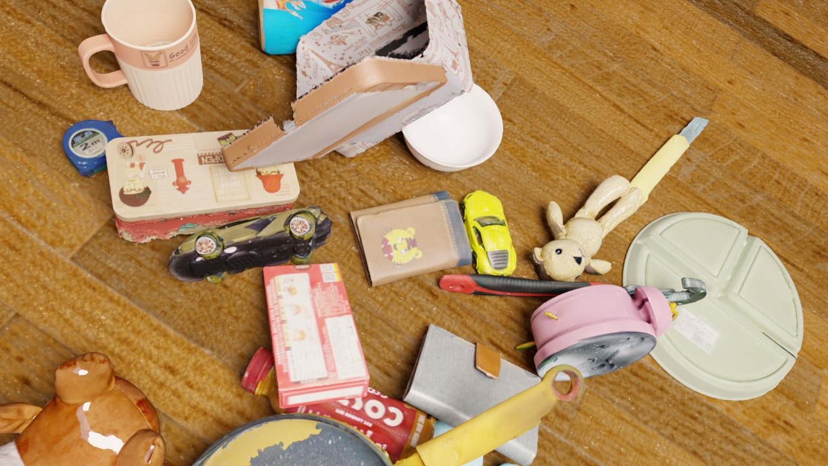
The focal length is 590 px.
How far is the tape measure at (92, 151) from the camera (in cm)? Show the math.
Edge pixels: (63, 136), (122, 136)
True size: about 6.0 cm
Apparent size = 122 - 63 = 59 px
Depth = focal length * true size / apparent size = 590 * 6.0 / 59 = 60.0 cm
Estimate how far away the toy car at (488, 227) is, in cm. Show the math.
Edge pixels: (478, 190), (499, 275)
True size: about 9.8 cm
Apparent size = sqrt((499 - 478)^2 + (275 - 190)^2) = 88 px
Depth = focal length * true size / apparent size = 590 * 9.8 / 88 = 65.7 cm
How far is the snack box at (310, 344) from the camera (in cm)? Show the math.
Edge pixels: (307, 264), (324, 402)
True size: about 12.7 cm
Apparent size = sqrt((324 - 307)^2 + (402 - 264)^2) = 139 px
Depth = focal length * true size / apparent size = 590 * 12.7 / 139 = 53.9 cm
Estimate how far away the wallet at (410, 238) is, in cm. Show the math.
Edge pixels: (359, 249), (463, 224)
True size: about 11.5 cm
Apparent size = sqrt((463 - 359)^2 + (249 - 224)^2) = 107 px
Depth = focal length * true size / apparent size = 590 * 11.5 / 107 = 63.4 cm
